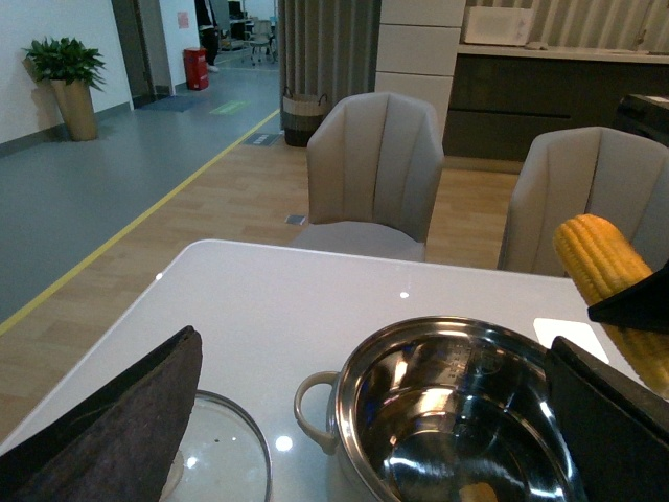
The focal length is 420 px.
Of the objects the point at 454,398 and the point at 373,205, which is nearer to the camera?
the point at 454,398

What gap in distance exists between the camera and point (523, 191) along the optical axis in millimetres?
1098

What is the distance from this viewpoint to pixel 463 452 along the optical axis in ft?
1.376

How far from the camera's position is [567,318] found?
2.256 feet

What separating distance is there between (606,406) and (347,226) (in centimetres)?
152.8

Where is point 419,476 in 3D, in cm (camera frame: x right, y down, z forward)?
(8.3, 21.1, 39.9)

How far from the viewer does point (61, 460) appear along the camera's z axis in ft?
0.196

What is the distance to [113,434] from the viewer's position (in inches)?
2.63

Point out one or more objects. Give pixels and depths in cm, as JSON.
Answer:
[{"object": "lid", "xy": [224, 465], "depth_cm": 44.2}]

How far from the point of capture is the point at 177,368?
86mm

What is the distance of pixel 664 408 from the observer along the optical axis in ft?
0.244

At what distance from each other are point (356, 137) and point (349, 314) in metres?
0.974

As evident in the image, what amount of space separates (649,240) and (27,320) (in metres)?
2.258

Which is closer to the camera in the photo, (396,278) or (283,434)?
(283,434)

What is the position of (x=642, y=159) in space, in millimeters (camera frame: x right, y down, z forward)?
(788, -250, 1056)

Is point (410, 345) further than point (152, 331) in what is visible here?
No

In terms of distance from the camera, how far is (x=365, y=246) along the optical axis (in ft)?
4.841

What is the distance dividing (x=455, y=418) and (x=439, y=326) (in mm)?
99
